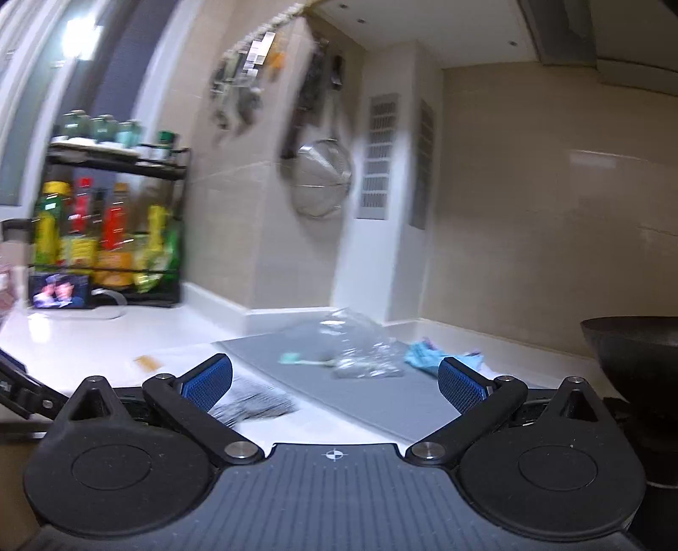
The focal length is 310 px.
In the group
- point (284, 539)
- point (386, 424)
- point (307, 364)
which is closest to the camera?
point (284, 539)

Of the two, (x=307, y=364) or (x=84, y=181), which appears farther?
(x=84, y=181)

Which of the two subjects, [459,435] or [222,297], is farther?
[222,297]

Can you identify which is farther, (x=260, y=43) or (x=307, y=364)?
(x=260, y=43)

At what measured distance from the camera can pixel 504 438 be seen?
55 mm

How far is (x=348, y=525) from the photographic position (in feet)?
0.123

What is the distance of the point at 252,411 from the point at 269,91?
0.586 metres

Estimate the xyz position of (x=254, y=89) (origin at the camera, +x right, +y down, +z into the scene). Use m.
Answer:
(-0.173, -0.411, 0.579)

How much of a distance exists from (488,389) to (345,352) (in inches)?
17.93

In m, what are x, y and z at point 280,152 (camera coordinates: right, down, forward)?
(-0.103, -0.242, 0.557)

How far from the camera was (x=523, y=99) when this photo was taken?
56.5 cm

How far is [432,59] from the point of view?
0.651 meters

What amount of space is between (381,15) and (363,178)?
0.399 m

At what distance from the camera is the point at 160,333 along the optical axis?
1.714ft

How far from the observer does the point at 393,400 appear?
1.239ft

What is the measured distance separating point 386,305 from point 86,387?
0.608 metres

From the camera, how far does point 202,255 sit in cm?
70.6

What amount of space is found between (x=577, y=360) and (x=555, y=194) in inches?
13.63

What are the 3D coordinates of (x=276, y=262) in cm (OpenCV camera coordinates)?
(-11.3, -3.8, 60.5)

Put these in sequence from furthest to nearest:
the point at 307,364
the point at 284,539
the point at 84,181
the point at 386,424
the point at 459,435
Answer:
the point at 84,181
the point at 307,364
the point at 386,424
the point at 459,435
the point at 284,539

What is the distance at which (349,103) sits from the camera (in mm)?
665

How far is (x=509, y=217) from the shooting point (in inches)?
24.09

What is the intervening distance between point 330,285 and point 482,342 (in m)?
0.366
